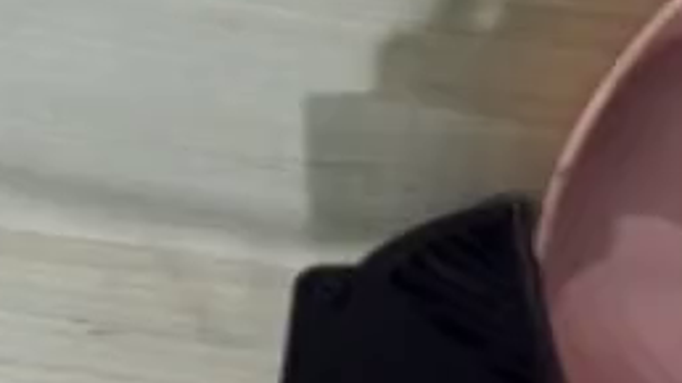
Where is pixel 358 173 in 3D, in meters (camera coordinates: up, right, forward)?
(0.004, 0.004, 0.203)

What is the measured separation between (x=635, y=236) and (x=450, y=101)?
0.168ft

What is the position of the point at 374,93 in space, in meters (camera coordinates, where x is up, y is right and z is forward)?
(0.020, 0.007, 0.193)

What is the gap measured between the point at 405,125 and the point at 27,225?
0.278 feet

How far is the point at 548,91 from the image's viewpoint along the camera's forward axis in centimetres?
19.1

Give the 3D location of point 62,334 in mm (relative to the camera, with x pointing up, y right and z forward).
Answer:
(-33, -64, 229)

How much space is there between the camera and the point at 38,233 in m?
0.214

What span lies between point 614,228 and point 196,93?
92 mm

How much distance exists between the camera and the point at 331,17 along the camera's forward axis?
0.606 feet

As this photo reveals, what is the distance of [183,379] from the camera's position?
236 millimetres

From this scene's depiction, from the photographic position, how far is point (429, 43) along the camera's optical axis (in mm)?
187

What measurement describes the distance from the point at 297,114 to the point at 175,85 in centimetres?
2.5

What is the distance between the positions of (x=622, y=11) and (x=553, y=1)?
1.4cm

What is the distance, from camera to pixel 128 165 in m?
0.204

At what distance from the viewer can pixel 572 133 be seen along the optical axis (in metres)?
0.191

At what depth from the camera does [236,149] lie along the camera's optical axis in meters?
0.201

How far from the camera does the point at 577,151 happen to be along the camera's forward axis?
0.649ft
